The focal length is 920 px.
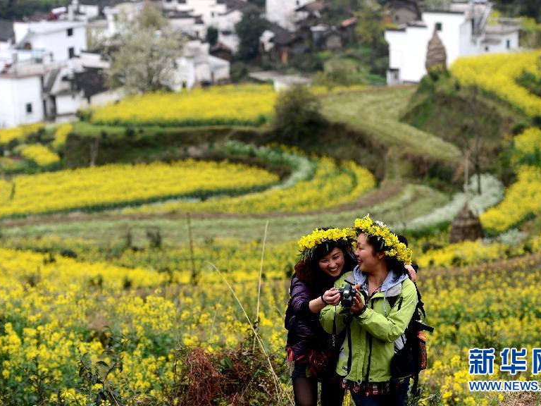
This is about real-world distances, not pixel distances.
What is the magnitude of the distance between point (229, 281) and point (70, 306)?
18.8 ft

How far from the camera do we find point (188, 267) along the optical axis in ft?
75.8

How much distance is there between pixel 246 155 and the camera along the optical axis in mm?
40804

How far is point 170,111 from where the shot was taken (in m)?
46.6

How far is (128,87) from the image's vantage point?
56298 millimetres

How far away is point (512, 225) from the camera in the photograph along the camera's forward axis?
2503cm

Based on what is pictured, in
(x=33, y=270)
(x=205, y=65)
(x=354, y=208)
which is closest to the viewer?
(x=33, y=270)

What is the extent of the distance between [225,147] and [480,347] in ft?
98.5

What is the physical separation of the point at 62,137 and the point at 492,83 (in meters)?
23.1

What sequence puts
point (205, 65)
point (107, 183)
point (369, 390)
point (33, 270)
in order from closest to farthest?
point (369, 390)
point (33, 270)
point (107, 183)
point (205, 65)

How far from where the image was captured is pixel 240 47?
71.2 m

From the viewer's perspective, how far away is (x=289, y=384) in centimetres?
942

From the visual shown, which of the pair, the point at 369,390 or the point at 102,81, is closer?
the point at 369,390

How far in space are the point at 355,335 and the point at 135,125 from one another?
39.1 meters

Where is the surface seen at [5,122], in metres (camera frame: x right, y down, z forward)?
(-16.63, -5.07, 58.01)

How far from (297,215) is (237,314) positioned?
15376 millimetres

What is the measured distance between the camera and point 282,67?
68.3 metres

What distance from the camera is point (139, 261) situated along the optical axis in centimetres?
2372

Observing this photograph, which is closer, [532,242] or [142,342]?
[142,342]

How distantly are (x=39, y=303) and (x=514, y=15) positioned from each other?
48.4 metres

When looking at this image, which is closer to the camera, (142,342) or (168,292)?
(142,342)

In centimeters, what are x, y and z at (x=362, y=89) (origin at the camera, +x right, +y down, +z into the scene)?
(481, -592, 4848)

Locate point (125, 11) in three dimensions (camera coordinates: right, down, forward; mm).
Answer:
(-10655, -14009, 67655)
